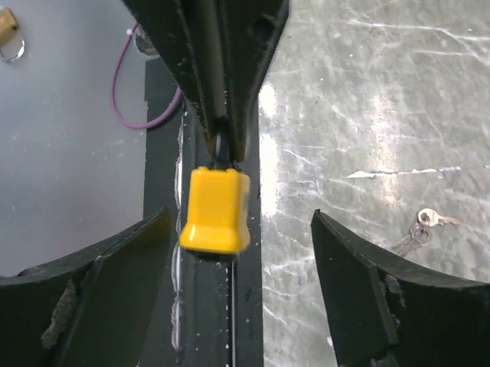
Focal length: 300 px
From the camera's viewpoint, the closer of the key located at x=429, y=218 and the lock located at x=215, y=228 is the lock.
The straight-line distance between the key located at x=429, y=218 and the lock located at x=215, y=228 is 26.4 cm.
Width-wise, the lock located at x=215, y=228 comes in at 2.7 cm.
